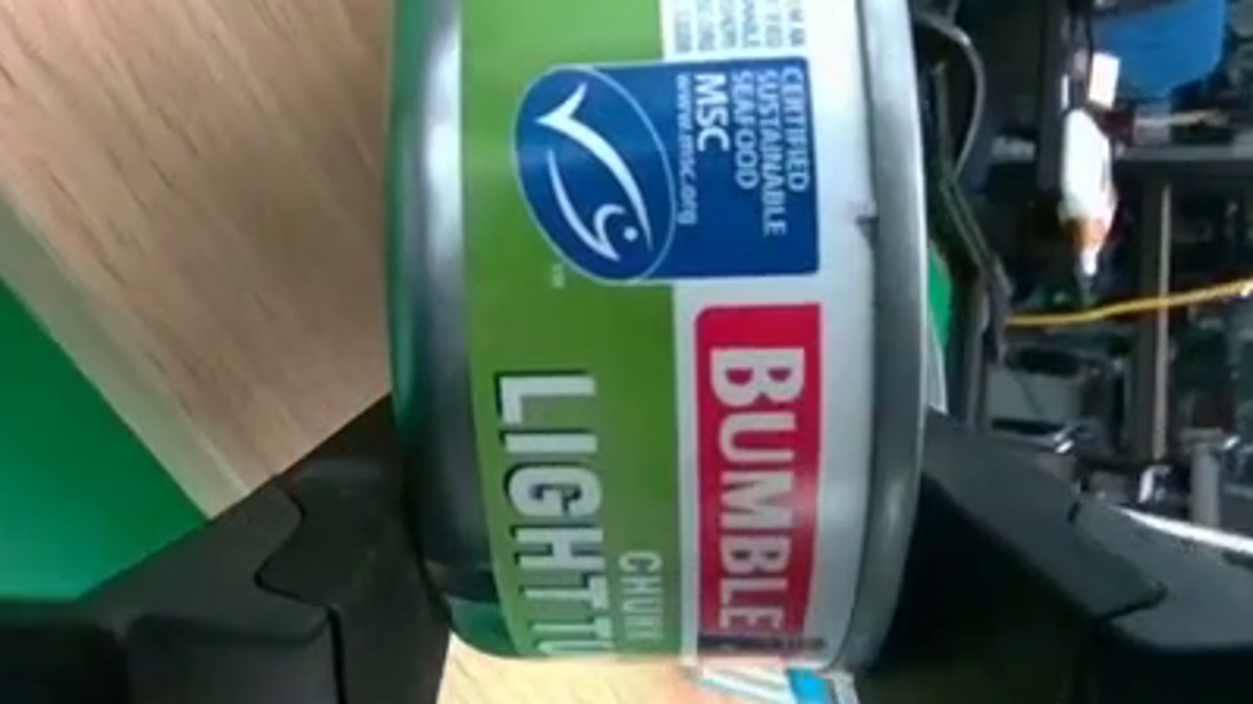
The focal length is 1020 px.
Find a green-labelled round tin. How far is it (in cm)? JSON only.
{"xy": [667, 381], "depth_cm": 7.1}
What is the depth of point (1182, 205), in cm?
330.6
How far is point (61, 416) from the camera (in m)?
0.140
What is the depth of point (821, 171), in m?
0.068
